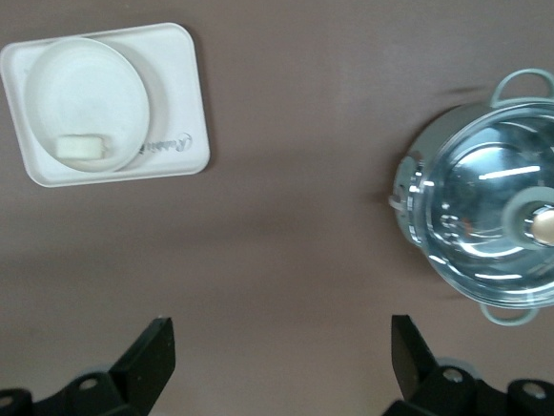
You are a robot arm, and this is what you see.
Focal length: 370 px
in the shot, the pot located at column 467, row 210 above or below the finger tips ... above
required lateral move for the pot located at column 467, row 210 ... right
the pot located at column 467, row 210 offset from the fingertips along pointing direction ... 12.9 inches
